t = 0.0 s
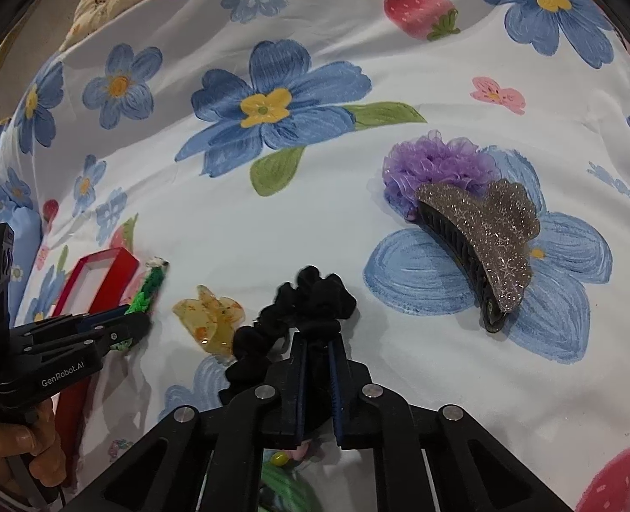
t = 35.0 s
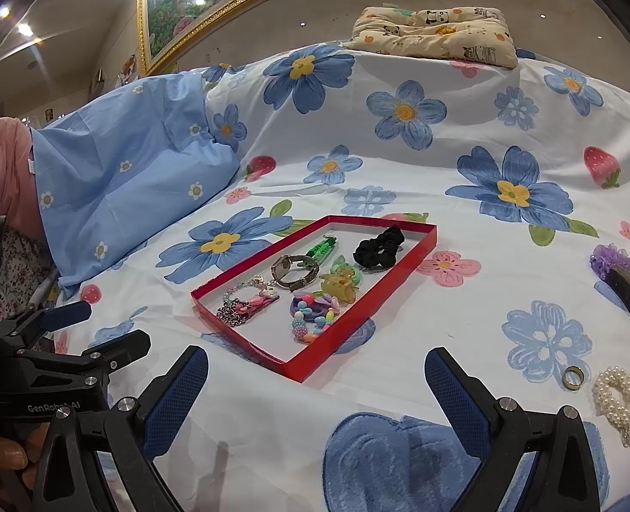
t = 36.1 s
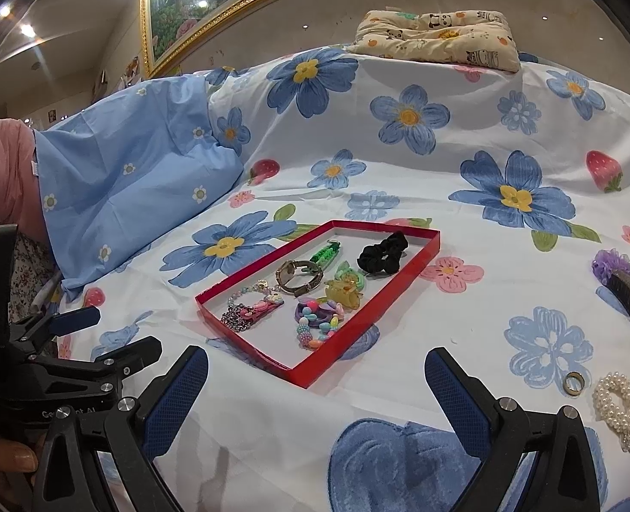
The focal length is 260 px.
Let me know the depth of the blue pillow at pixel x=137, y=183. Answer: about 63.6 cm
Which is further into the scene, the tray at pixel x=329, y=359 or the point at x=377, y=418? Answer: the tray at pixel x=329, y=359
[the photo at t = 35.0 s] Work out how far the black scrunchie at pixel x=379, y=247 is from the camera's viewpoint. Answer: about 36.4 cm
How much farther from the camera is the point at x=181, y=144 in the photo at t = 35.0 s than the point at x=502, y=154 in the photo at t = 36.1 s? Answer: 33.2 cm
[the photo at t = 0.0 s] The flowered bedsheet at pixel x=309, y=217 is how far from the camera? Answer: about 19.2 cm
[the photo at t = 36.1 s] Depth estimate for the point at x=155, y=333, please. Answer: about 22.8 cm
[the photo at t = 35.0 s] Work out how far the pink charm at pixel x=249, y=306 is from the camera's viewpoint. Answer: about 29.7 cm
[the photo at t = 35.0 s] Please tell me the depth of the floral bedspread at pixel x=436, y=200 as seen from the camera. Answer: about 44.1 cm
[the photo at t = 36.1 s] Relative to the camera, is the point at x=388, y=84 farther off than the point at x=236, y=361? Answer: yes
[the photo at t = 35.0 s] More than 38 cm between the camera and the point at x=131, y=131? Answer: yes
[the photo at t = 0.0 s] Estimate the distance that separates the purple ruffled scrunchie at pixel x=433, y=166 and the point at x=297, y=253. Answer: about 10.8 cm
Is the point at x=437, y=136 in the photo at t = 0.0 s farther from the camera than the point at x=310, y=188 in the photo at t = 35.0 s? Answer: no
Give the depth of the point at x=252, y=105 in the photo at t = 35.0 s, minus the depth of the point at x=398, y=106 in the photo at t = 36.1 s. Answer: 17.0 cm
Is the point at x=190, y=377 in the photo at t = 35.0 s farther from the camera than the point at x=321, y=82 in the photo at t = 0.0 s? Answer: no
